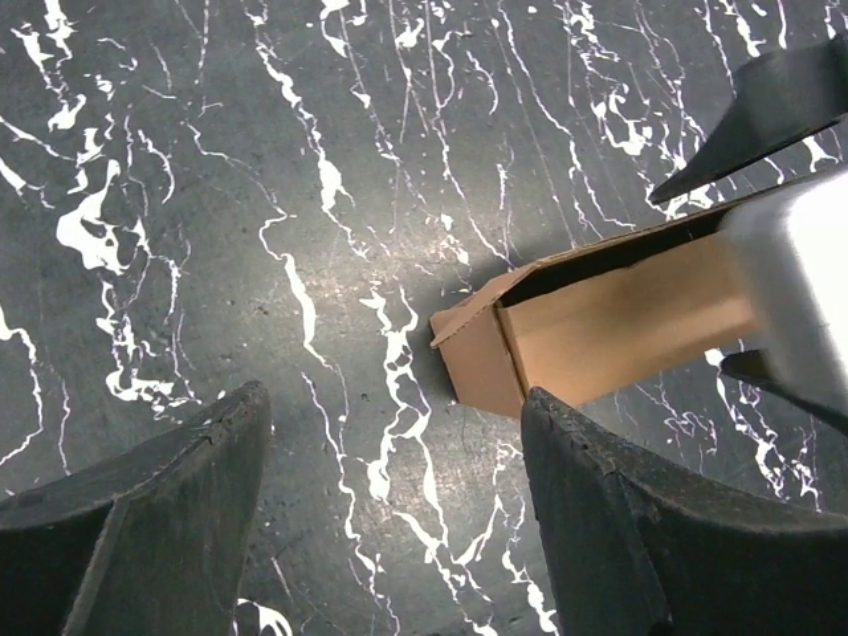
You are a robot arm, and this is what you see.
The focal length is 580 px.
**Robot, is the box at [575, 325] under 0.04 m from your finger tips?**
nope

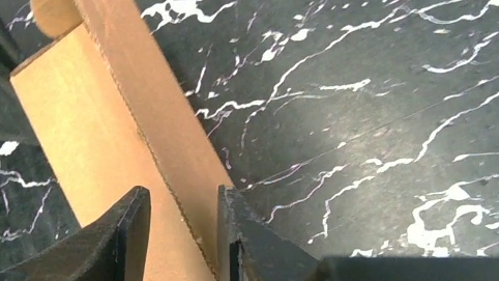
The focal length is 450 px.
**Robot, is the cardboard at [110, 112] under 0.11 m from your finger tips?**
yep

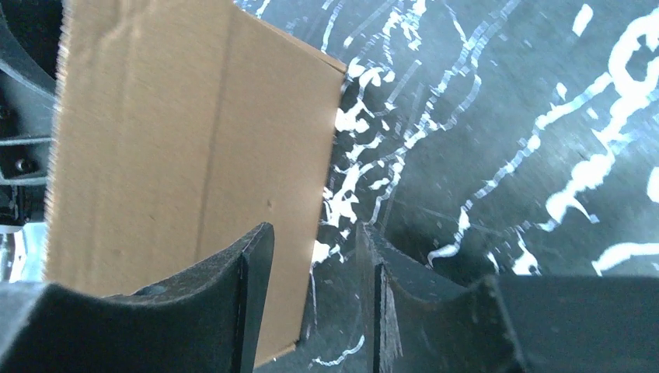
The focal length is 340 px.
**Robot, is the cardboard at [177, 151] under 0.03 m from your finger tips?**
nope

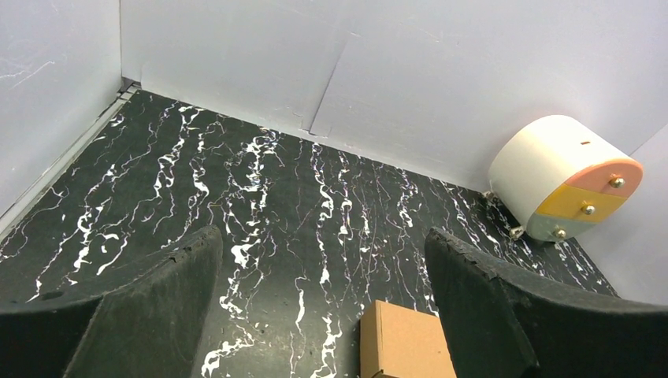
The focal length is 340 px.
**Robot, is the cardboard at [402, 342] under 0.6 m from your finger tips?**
yep

